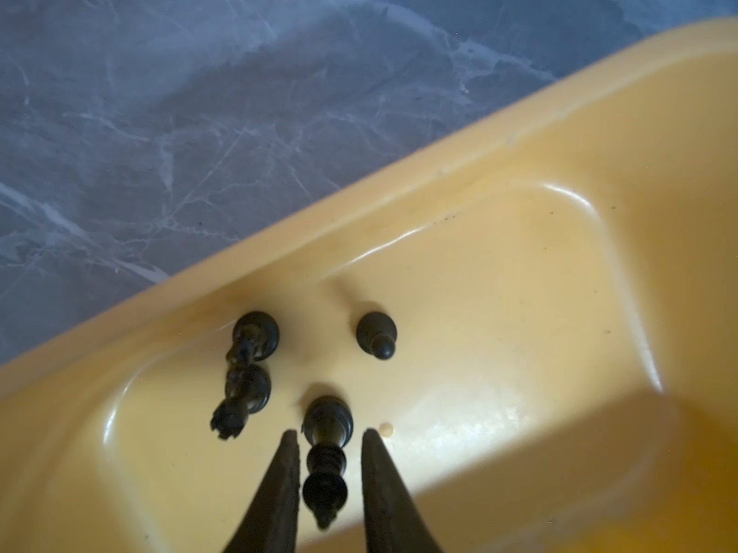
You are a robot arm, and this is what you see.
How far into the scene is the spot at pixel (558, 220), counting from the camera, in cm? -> 12.8 cm, roughly.
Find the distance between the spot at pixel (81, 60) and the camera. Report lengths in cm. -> Roughly 10.4 cm from the viewpoint.
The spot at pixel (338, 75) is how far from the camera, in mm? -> About 117 mm.
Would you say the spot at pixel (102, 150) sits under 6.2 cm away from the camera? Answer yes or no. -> No.
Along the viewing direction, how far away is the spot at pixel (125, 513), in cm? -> Around 11.7 cm.
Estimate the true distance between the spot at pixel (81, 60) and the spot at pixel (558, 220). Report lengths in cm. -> 19.1 cm or so.
